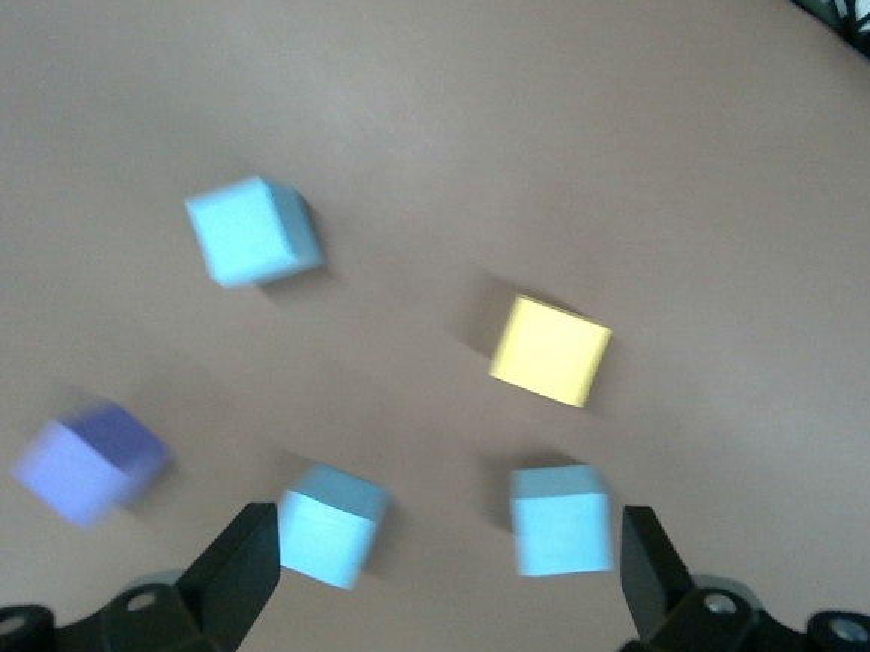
- If things can only be pushed rightward in the camera's view, which of the purple cube at (88, 463) or the yellow cube at (550, 350) should be pushed to widen the gap between them?
= the yellow cube
- Project the centers of the light blue cube at (252, 225) and the purple cube at (88, 463) onto the image's horizontal axis. Which end of the resulting interval, left or right, comes from the purple cube at (88, 463)?
= left
- A tray lid slides in from the camera's right side. Which is hidden first: the yellow cube at (550, 350) or the light blue cube at (252, 225)?
= the yellow cube
